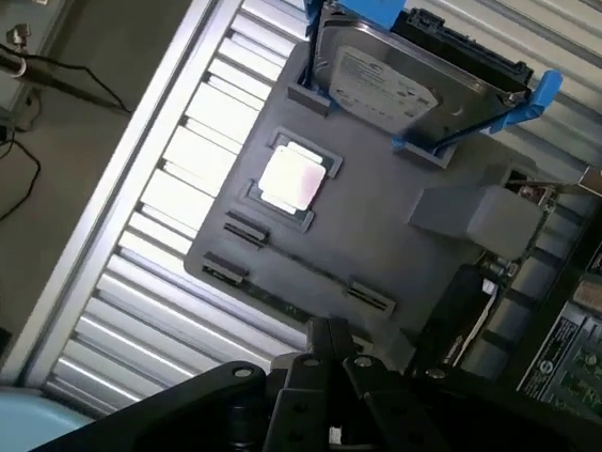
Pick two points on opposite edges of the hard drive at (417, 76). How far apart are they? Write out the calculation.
Physical span ≈ 9.8 cm
Endpoints: (319, 27), (497, 116)
Apparent span = √((497 - 319)² + (116 - 27)²) = 199 px
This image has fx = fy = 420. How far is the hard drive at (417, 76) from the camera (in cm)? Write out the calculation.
Depth = focal length × physical span / apparent span = 420 × 9.8 / 199 = 20.7 cm
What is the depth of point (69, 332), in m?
0.346
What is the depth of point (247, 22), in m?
0.340
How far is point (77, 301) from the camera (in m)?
0.345
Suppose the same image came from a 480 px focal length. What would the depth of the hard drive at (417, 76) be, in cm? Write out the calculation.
Depth = focal length × physical span / apparent span = 480 × 9.8 / 199 = 23.6 cm
